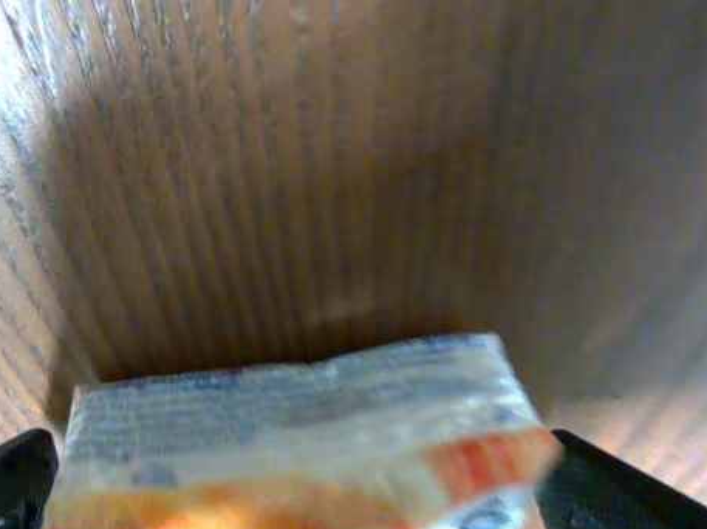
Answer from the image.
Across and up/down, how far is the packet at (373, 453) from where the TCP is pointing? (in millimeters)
Right: 12 millimeters, up: 19 millimeters
